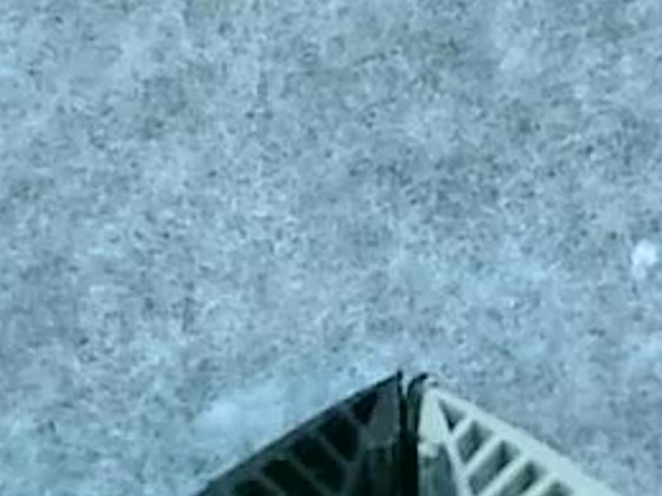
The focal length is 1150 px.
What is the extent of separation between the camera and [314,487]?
113 mm

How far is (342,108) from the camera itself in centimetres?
15.7

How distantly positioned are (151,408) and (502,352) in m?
0.050

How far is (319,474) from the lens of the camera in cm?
11.6

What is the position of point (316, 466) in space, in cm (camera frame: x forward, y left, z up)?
(11.7, 0.1, -2.2)

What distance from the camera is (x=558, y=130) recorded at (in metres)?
0.149

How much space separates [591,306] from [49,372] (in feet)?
0.253

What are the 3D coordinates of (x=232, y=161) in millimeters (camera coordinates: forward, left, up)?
(162, 13, 12)

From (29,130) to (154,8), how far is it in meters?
0.025

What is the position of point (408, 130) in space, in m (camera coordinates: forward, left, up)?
(0.155, -0.010, 0.016)

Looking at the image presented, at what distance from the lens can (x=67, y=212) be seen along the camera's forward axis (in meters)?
0.169

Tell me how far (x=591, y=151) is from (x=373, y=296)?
0.035 m

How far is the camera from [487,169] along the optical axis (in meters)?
0.151

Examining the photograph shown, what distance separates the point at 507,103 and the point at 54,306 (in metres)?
0.070

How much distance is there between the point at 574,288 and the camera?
5.75 inches

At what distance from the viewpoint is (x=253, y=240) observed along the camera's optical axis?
0.160m

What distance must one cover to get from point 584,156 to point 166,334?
63 millimetres

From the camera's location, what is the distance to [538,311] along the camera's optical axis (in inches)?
5.81
